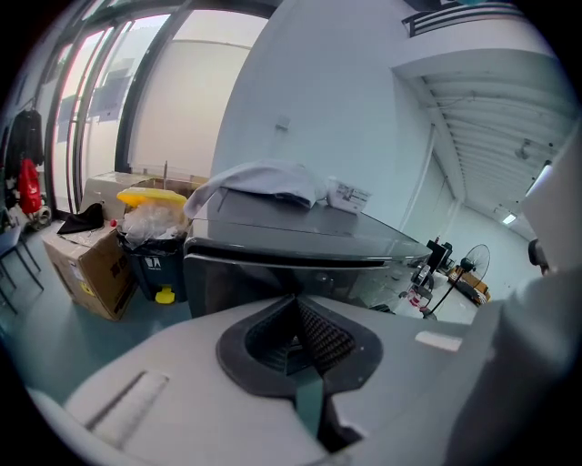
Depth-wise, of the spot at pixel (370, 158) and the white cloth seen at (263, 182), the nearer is the white cloth seen at (263, 182).
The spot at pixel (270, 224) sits 5.6 in from the camera.
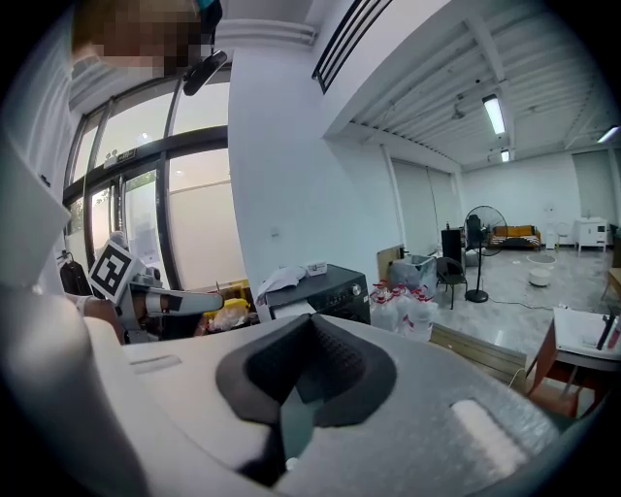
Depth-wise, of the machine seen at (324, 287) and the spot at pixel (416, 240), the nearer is the machine seen at (324, 287).
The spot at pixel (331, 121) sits 55.6 in from the camera.
